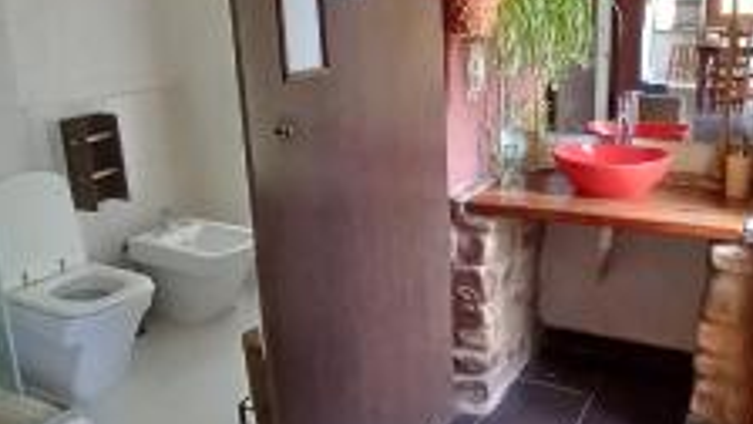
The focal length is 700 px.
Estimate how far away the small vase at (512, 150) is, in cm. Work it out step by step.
Opposite edges: (512, 124), (512, 184)
Actual span: about 21.2 cm
Span in pixels = 184 - 124 = 60 px
Depth = focal length * actual span / span in pixels = 700 * 21.2 / 60 = 247.3 cm
